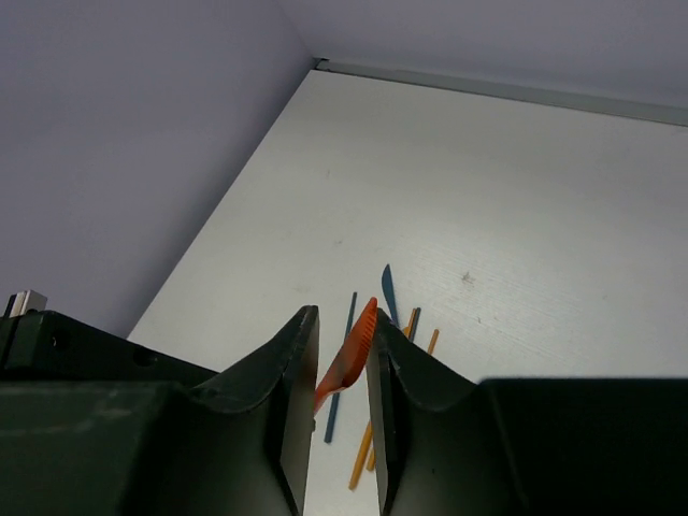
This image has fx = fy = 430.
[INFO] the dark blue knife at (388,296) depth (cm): 54
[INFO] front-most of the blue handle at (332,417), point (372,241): blue handle at (332,417)
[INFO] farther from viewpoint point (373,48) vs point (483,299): point (373,48)
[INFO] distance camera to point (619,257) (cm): 43
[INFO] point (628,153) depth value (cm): 47
